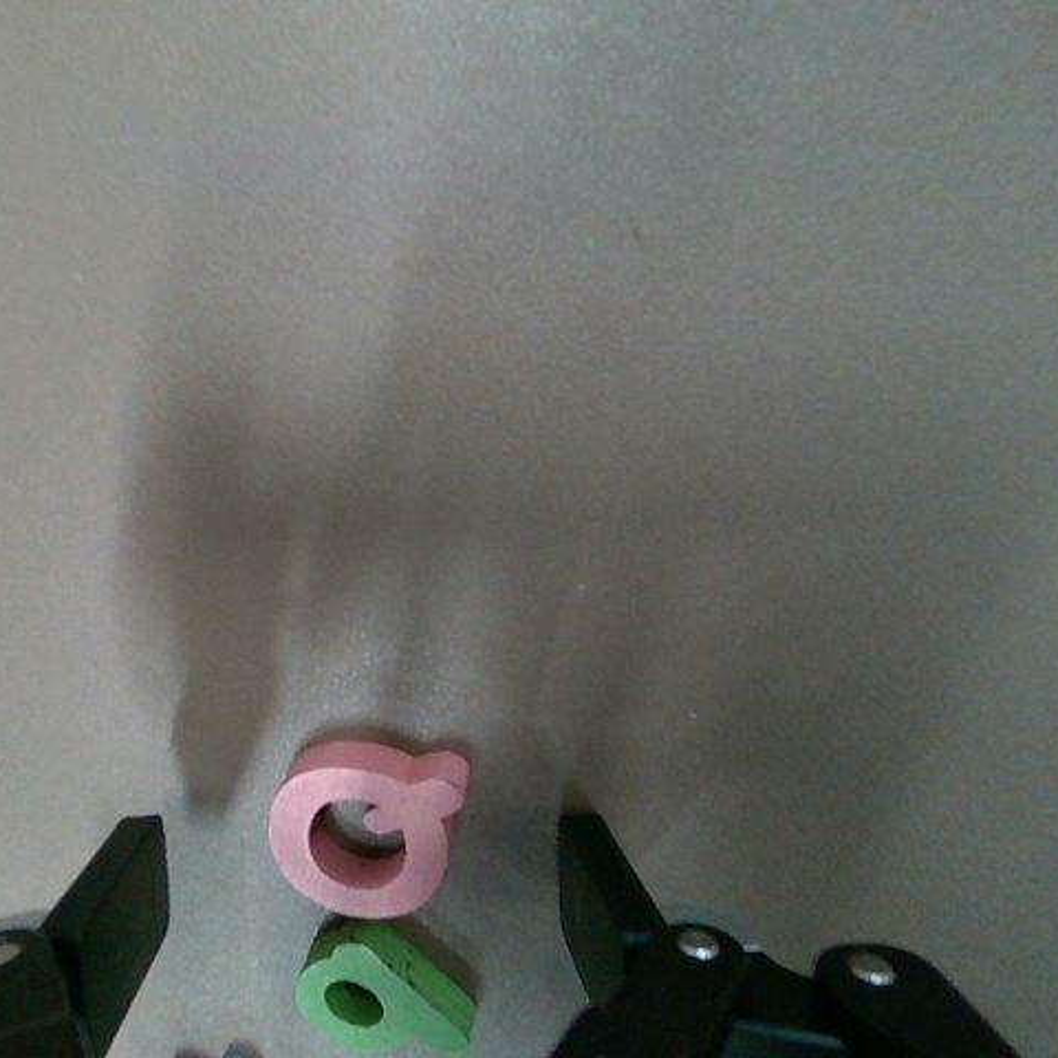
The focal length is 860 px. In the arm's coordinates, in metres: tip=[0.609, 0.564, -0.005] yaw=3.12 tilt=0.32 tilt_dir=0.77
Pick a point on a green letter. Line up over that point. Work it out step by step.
Green letter: at (386, 988)
Spot straight below the gripper: (363, 843)
Offset right in the picture ≈ 0.007 m
Offset up in the picture ≈ -0.021 m
Picture right, in the arm's axes = (cos(yaw), sin(yaw)) = (cos(3.12), sin(3.12)) = (-1.000, 0.022)
Picture up, in the arm's axes = (-sin(yaw), cos(yaw)) = (-0.022, -1.000)
Move = offset right * picture right + offset up * picture up = 0.007 * (-1.000, 0.022) + (-0.021) * (-0.022, -1.000) = (-0.007, 0.021) m
Target = tip + move = (0.609, 0.564) + (-0.007, 0.021) = (0.602, 0.585) m
Distance to move = sqrt((-0.007)^2 + 0.021^2) = 0.022 m
Lined up before the move (within 0.02 m)? 0.022 >= 0.02, so no
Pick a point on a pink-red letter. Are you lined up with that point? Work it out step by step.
Pink-red letter: at (364, 827)
Spot straight below the gripper: (363, 843)
Offset right in the picture ≈ 0.002 m
Offset up in the picture ≈ 0.009 m
Picture right, in the arm's axes = (cos(yaw), sin(yaw)) = (cos(3.12), sin(3.12)) = (-1.000, 0.022)
Picture up, in the arm's axes = (-sin(yaw), cos(yaw)) = (-0.022, -1.000)
Move = offset right * picture right + offset up * picture up = 0.002 * (-1.000, 0.022) + 0.009 * (-0.022, -1.000) = (-0.002, -0.009) m
Target = tip + move = (0.609, 0.564) + (-0.002, -0.009) = (0.607, 0.555) m
Distance to move = sqrt((-0.002)^2 + (-0.009)^2) = 0.009 m
Lined up (within 0.02 m)? 0.009 < 0.02, so yes
